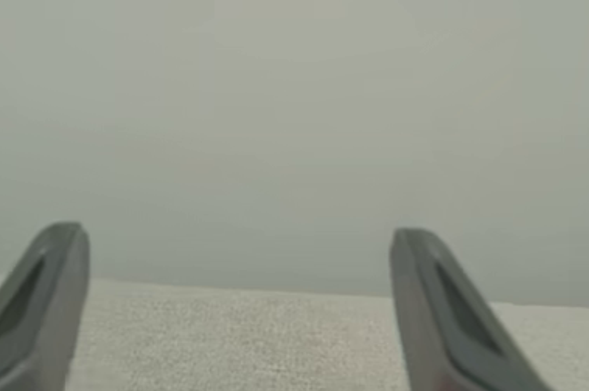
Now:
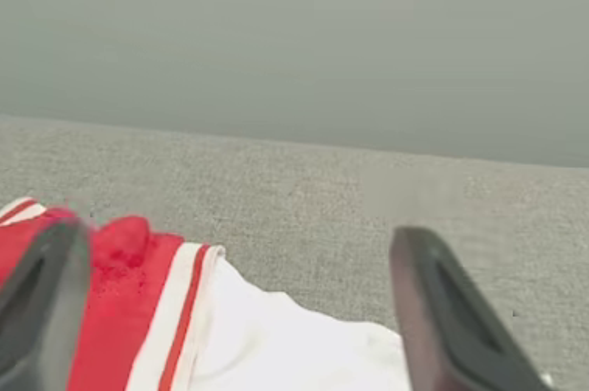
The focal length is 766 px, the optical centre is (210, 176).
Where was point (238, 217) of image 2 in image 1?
[294, 367]
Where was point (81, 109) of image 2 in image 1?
[107, 264]
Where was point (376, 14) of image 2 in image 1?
[379, 172]
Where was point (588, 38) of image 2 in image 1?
[567, 187]
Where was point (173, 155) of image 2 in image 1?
[222, 311]
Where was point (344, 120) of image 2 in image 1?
[354, 267]
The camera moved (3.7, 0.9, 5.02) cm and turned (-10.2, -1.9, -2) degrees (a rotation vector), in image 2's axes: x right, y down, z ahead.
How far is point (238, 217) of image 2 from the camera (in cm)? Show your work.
Match in image 1: (294, 367)
Lens distortion: small
Corrected for the turn = (294, 367) rotated by (10.2, 1.9, 2) degrees = (313, 231)
Disparity in x = 313 - 238 = 75 px
Pixels from centre = 313 - 210 = 103 px
Depth = (focal length * move right - pixels from centre * move ahead) / disparity = (766 * 3.7 - 103 * 5.02) / 75 = (2834.2 - 517.06) / 75 = 2317.14 / 75 = 30.9 cm
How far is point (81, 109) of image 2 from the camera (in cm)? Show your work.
Match in image 1: (107, 264)
Lens distortion: small
Corrected for the turn = (107, 264) rotated by (10.2, 1.9, 2) degrees = (133, 124)
Disparity in x = 133 - 81 = 52 px
Pixels from centre = 133 - 210 = -77 px
Depth = (focal length * move right - pixels from centre * move ahead) / disparity = (766 * 3.7 - (-77) * 5.02) / 52 = (2834.2 - (-386.54)) / 52 = 3220.74 / 52 = 61.9 cm
